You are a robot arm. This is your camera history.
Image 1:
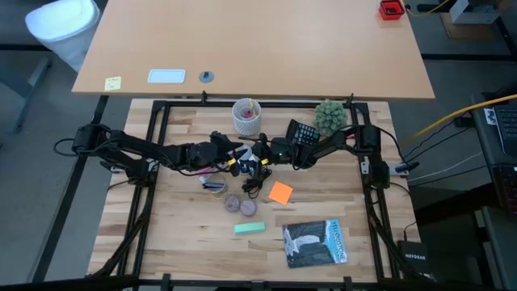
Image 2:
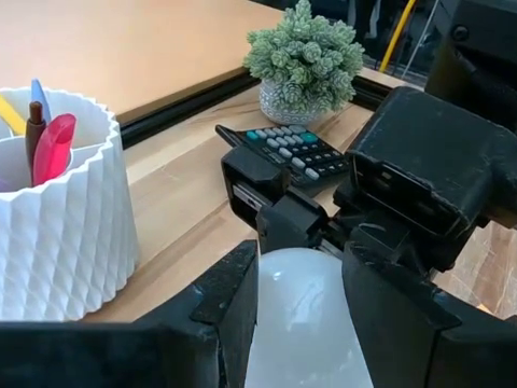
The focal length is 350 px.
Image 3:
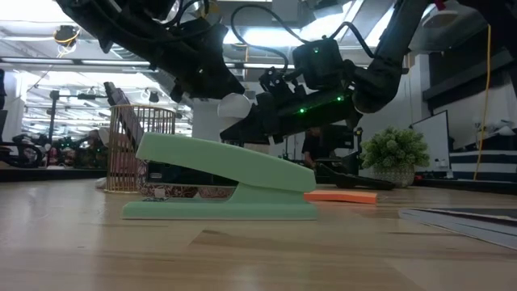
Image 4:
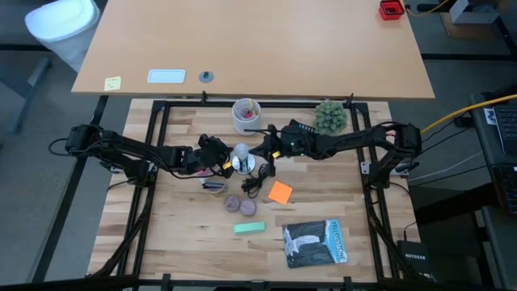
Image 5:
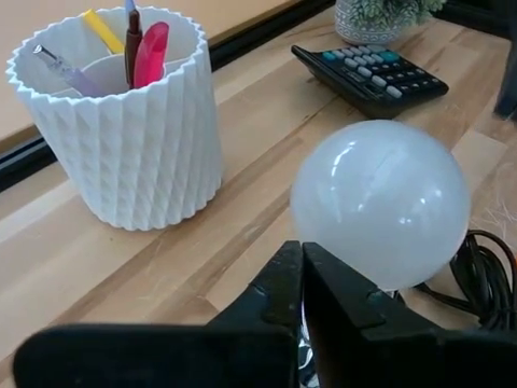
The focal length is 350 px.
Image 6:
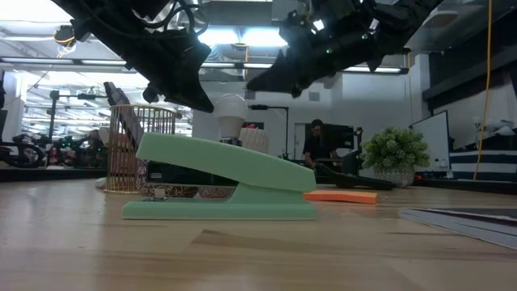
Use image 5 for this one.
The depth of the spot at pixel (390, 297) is 2.7 inches.
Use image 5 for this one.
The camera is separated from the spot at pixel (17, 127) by 14.0 inches.
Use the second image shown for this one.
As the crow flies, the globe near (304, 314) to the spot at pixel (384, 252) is 1.8 inches.
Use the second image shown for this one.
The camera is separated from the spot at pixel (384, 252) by 5.4 inches.
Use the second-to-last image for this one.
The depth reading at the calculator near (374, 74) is 14.5 inches.
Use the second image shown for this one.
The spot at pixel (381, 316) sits 3.0 inches from the camera.
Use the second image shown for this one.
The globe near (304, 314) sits 4.5 inches from the camera.
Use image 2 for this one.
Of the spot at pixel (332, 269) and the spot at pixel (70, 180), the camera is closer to the spot at pixel (332, 269).
